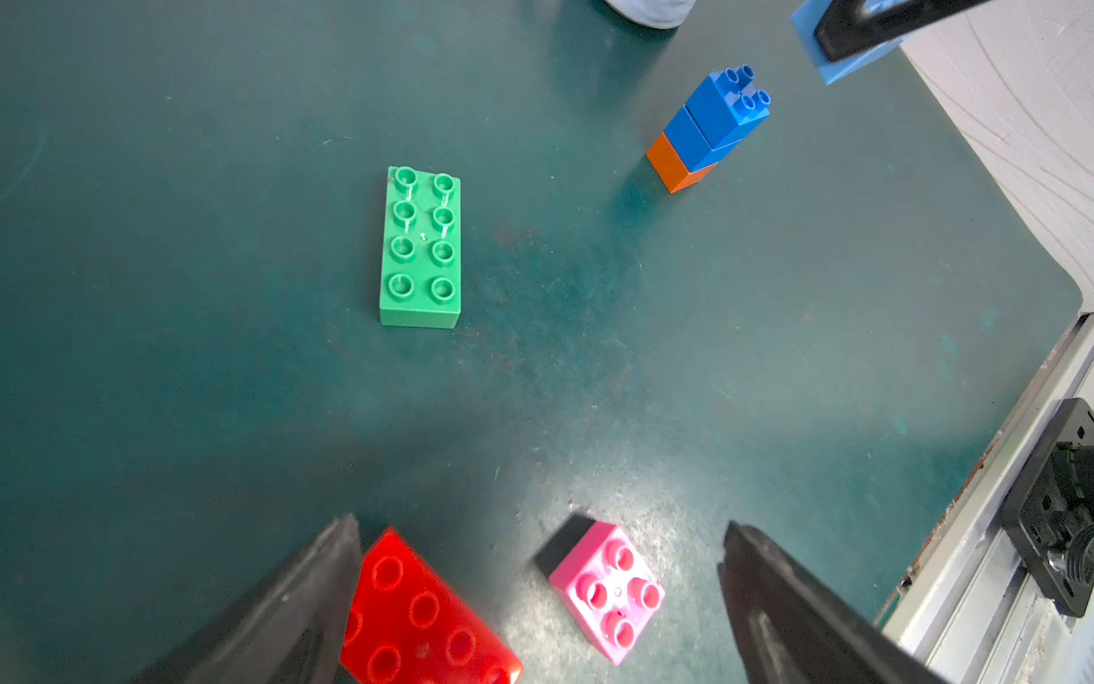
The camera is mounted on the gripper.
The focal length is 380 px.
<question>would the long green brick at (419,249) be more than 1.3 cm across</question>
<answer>Yes</answer>
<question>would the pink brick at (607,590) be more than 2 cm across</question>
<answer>Yes</answer>
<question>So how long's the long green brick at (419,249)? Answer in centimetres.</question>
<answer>I'd guess 6.5 cm.</answer>
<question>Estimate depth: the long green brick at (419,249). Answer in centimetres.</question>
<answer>15.9 cm.</answer>
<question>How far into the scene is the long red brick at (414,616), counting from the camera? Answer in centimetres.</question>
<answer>Looks like 11.8 cm.</answer>
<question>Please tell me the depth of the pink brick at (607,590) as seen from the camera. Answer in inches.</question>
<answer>The pink brick at (607,590) sits about 5.4 in away.</answer>
